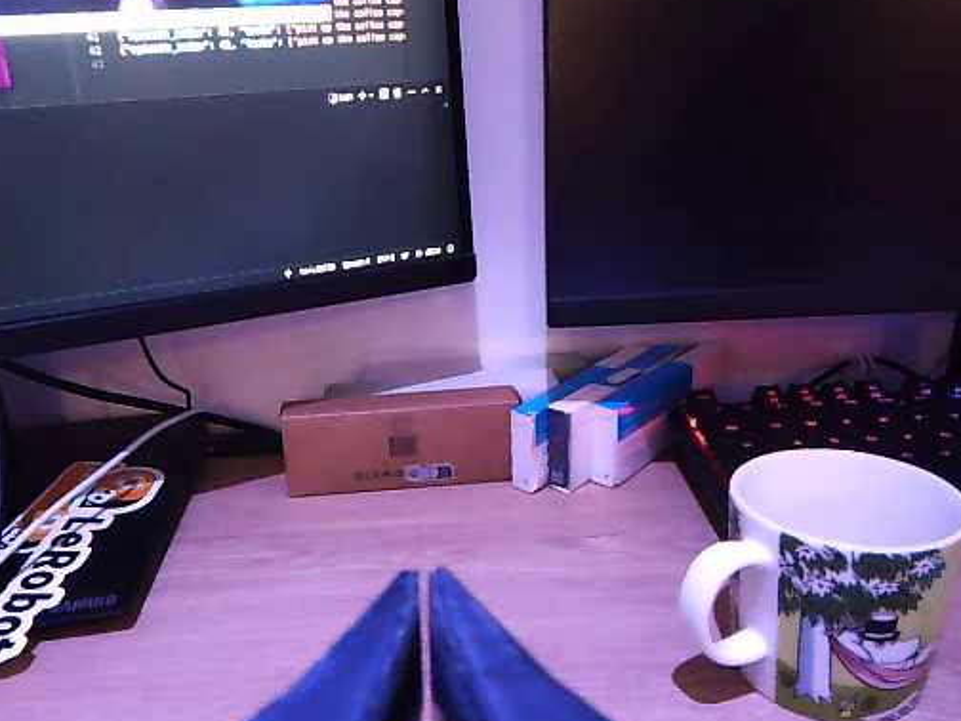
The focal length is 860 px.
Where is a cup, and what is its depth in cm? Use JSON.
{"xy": [839, 588], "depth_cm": 29.8}
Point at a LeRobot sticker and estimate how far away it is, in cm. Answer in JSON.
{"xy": [60, 559], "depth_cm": 45.4}
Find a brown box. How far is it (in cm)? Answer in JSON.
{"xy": [397, 439], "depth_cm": 53.1}
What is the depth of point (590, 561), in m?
0.448
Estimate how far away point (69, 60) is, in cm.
40.4
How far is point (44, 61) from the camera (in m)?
0.401
